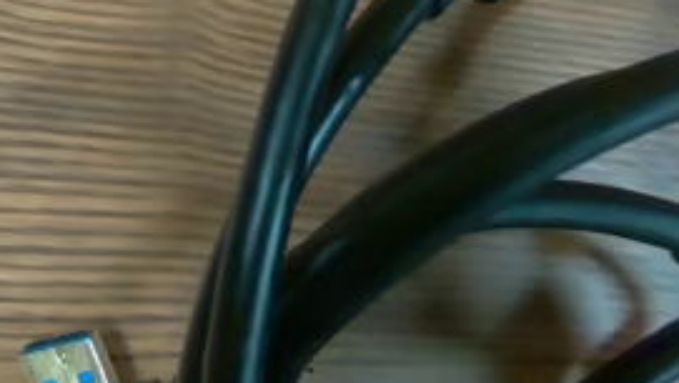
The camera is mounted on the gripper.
Does point (88,274) lie beyond 7 cm of the camera? Format: JSON
=> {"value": true}
Tell me the distance between point (38,376) and point (154,236). In centimetres, please. A rough figure will do. Format: JSON
=> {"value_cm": 3}
Point (38,376) — depth? In centimetres, please. A rough figure will do. Format: JSON
=> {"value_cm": 13}
How far does point (154,236) lie from the point of view of this shot? In centimetres, please. A rough figure will do. Format: JSON
=> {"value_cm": 13}
